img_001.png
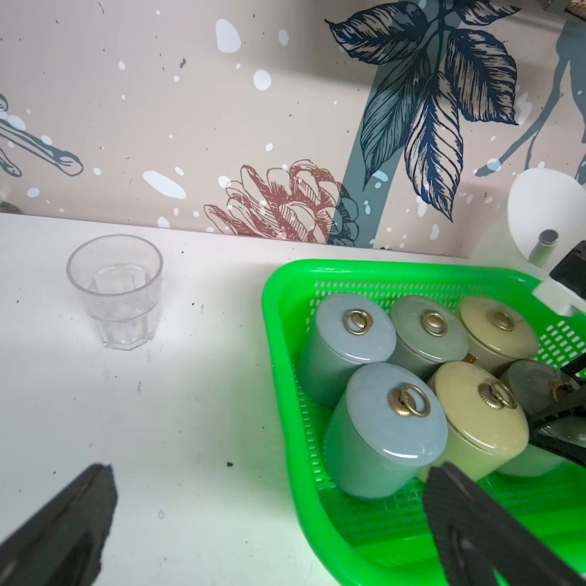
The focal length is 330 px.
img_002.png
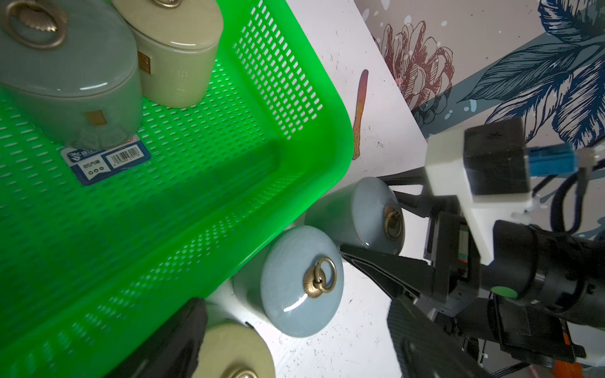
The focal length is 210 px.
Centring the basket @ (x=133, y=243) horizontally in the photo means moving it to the right.
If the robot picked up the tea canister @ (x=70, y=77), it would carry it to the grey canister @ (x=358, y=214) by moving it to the right in the frame.
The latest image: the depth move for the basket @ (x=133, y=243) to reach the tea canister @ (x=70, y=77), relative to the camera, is closer
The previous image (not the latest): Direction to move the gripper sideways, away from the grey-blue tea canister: left.
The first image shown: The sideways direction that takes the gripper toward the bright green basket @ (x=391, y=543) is right.
